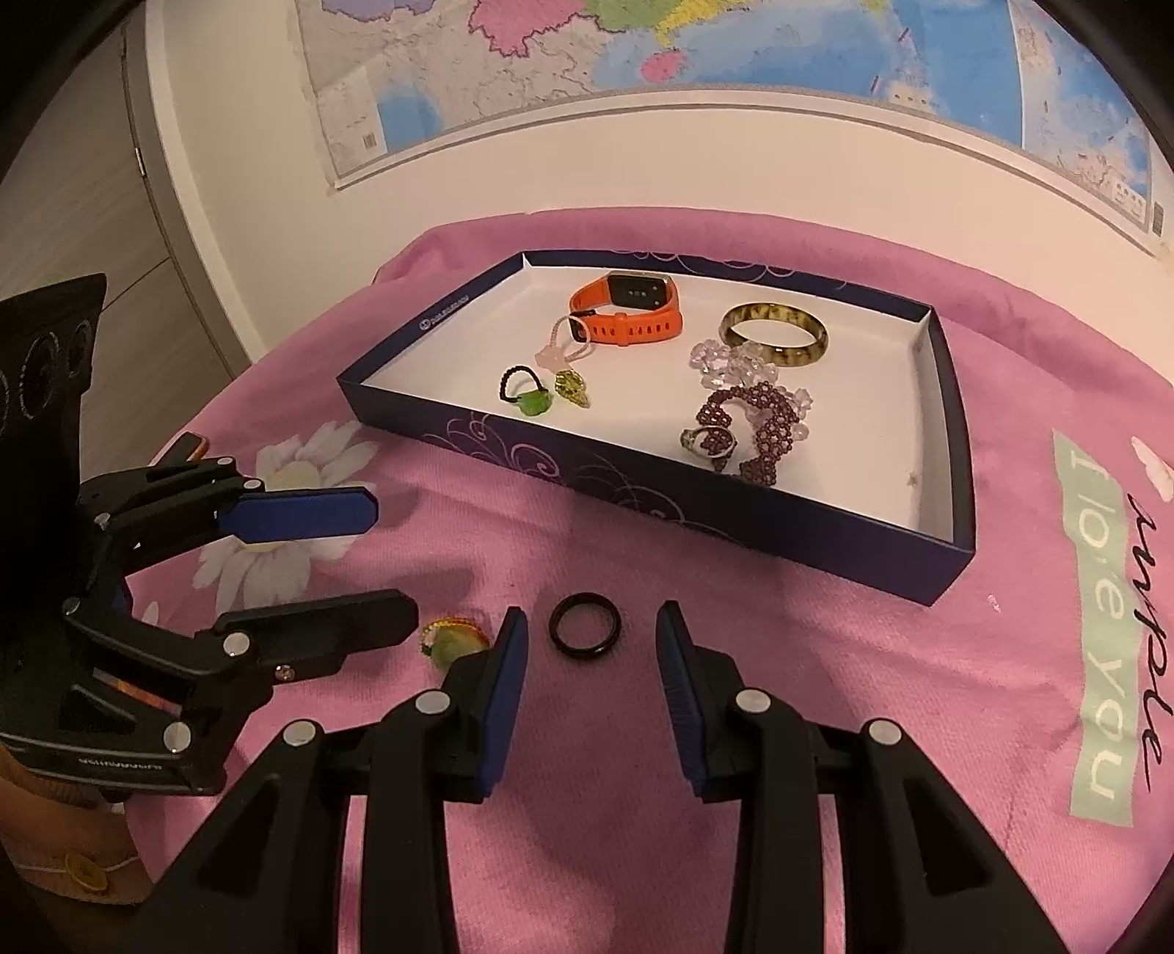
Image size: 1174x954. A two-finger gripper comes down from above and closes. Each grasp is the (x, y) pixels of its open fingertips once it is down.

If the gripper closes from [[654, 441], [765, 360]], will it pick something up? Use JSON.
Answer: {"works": false, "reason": "slips"}

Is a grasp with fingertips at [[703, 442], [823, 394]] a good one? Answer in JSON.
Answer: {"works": true}

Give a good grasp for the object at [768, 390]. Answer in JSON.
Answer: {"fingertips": [[685, 404], [831, 428]]}

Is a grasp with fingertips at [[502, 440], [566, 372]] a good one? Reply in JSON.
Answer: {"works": false, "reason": "blocked"}

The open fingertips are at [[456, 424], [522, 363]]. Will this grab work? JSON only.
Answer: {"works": false, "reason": "misses"}

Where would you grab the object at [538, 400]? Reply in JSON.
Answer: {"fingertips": [[504, 423], [546, 376]]}

